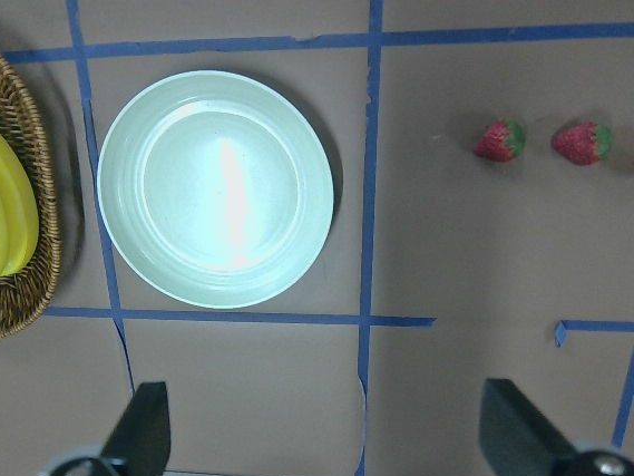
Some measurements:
Prompt: How broad is the plate at (216, 190) in mm? A rough figure will do.
Response: 196 mm

